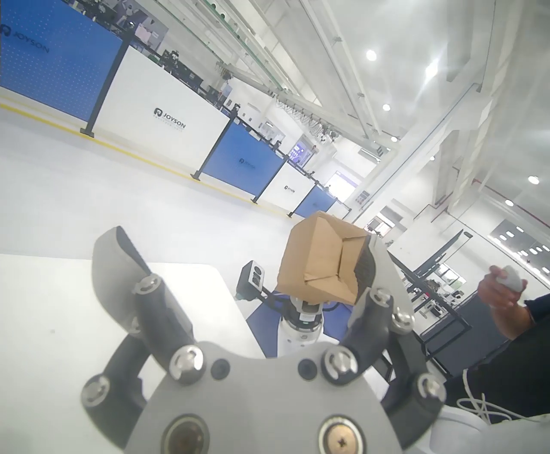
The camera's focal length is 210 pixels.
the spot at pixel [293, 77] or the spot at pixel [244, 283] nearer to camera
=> the spot at pixel [244, 283]
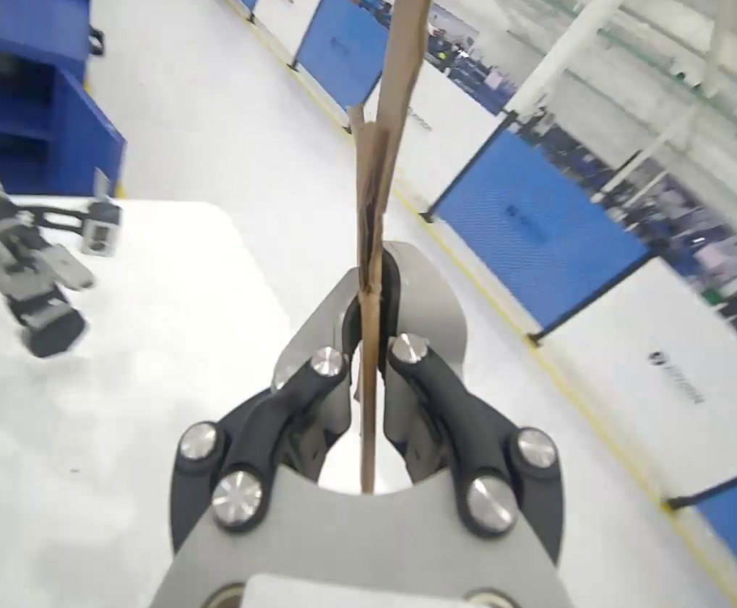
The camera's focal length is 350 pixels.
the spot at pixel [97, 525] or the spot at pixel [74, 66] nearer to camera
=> the spot at pixel [97, 525]
